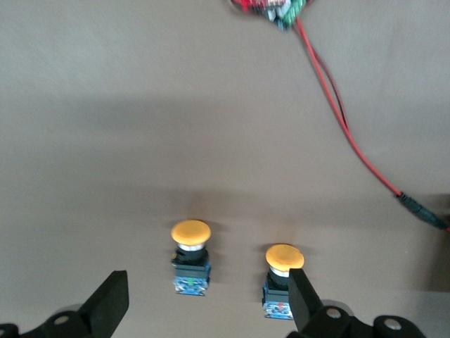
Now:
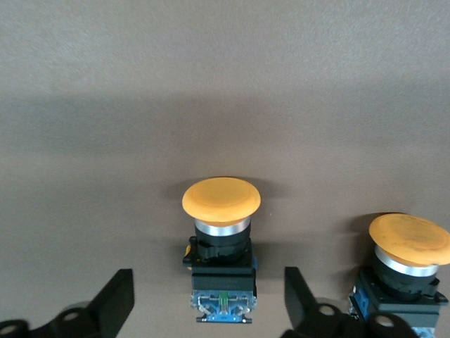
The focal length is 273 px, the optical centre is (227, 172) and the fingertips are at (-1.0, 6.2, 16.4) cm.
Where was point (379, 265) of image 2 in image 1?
[270, 270]
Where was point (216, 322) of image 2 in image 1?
[187, 294]
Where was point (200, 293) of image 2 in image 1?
[178, 278]
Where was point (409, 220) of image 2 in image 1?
[287, 248]
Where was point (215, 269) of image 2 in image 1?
[186, 266]
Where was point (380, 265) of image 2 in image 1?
[270, 270]
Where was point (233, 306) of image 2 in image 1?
[195, 286]
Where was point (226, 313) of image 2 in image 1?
[191, 290]
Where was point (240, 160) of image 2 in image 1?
[203, 213]
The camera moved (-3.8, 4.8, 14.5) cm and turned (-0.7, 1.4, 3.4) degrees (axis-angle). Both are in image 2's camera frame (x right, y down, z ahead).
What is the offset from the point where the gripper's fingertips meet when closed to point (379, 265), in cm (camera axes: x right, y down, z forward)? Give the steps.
Match in image 1: (270, 270)
Lens distortion: small
Without the rotation = (270, 270) rotated by (0.7, -1.4, -3.4) degrees = (269, 263)
Shift in x = 269 - 379 = -110 px
Pixels from centre = 269 - 227 = 42 px
Depth = (focal length * move right - pixels from centre * move ahead) / shift = (273 * (-3.8) - 42 * 14.5) / (-110) = (-1037.4 - 609) / (-110) = -1646.4 / (-110) = 15.0 cm
Right of the camera = (x - centre x) * depth / focal length = (379 - 227) * 15.0 / 273 = 8.4 cm
Down from the camera = (y - centre y) * depth / focal length = (265 - 172) * 15.0 / 273 = 5.1 cm
Offset = (right, down, depth) - fingertips = (8.4, 5.1, 15.0) - (-1.0, 6.2, 16.4) = (9.4, -1.1, -1.4) cm
Between the fingers? no
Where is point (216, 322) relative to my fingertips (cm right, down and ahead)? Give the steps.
Match in image 1: (187, 294)
Lens distortion: small
Without the rotation = (187, 294) rotated by (0.7, -1.4, -3.4) degrees = (188, 293)
Shift in y = 293 - 322 = -29 px
Pixels from centre = 293 - 172 = 121 px
Depth = (focal length * move down - pixels from centre * move ahead) / shift = (273 * 4.8 - 121 * 14.5) / (-29) = (1310.4 - 1754.5) / (-29) = -444.1 / (-29) = 15.3 cm
Right of the camera = (x - centre x) * depth / focal length = (216 - 227) * 15.3 / 273 = -0.6 cm
Down from the camera = (y - centre y) * depth / focal length = (322 - 172) * 15.3 / 273 = 8.4 cm
Offset = (right, down, depth) - fingertips = (-0.6, 8.4, 15.3) - (-1.0, 6.2, 16.4) = (0.4, 2.2, -1.1) cm
Between the fingers? no
